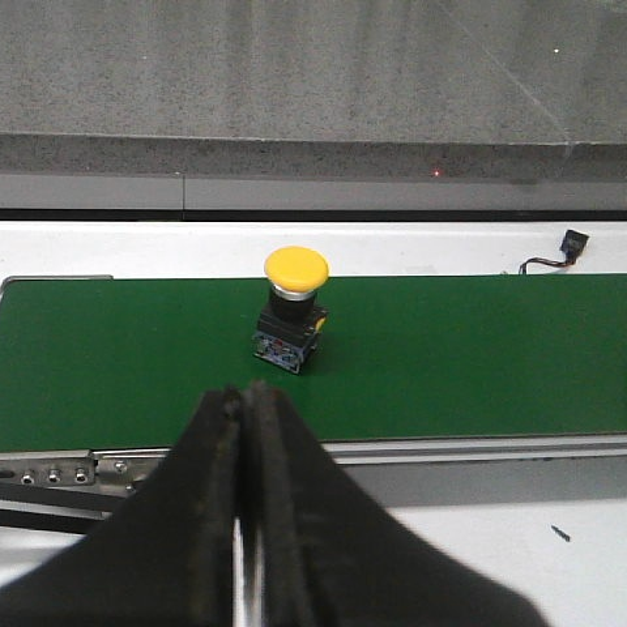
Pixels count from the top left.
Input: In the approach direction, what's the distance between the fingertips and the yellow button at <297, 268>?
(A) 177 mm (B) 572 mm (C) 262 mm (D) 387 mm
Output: C
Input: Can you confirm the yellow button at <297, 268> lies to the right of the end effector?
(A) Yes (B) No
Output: A
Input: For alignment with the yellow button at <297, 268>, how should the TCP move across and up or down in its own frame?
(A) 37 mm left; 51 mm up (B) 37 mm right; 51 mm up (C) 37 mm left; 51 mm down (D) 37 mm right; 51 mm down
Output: D
